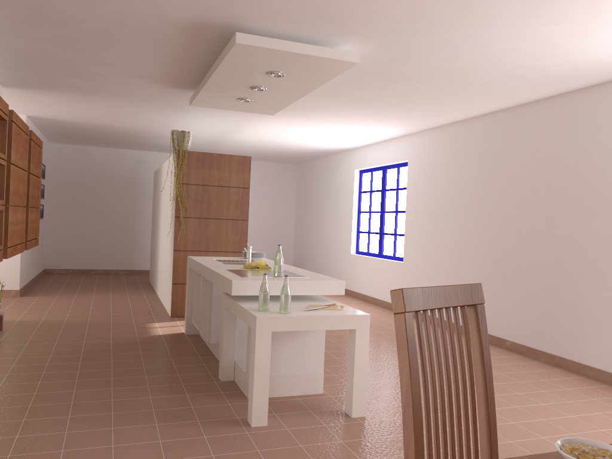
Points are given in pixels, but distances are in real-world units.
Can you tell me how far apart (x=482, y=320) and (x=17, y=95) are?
20.5 ft

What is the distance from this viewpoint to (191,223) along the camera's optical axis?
6383 mm

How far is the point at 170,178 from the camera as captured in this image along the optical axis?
7023 mm

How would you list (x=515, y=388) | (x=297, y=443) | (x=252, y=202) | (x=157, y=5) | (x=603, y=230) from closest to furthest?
(x=297, y=443)
(x=157, y=5)
(x=515, y=388)
(x=603, y=230)
(x=252, y=202)

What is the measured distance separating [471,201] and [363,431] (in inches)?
145

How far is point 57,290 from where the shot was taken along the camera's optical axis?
8.10 metres

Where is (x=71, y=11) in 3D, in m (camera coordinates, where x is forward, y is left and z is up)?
(3.43, 1.52, 1.41)

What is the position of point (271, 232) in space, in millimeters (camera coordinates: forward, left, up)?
(11647, 768, -59)

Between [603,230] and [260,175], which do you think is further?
[260,175]

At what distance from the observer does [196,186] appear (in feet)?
21.0

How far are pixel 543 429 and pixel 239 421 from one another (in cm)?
186

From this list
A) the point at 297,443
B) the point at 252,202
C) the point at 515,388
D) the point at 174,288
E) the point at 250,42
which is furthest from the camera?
the point at 252,202

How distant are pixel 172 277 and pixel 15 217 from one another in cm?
209

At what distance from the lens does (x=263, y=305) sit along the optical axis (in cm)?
326

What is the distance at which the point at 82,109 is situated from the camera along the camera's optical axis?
6.64 m

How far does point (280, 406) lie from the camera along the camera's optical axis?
3.44m

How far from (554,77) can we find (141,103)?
4356 millimetres

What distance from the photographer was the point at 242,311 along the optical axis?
3.40 m

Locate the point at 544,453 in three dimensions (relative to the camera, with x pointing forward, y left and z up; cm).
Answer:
(112, -50, -47)

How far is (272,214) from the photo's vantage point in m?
11.6

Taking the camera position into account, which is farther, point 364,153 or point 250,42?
point 364,153

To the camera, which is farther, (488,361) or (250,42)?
(250,42)

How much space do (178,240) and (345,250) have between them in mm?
3664
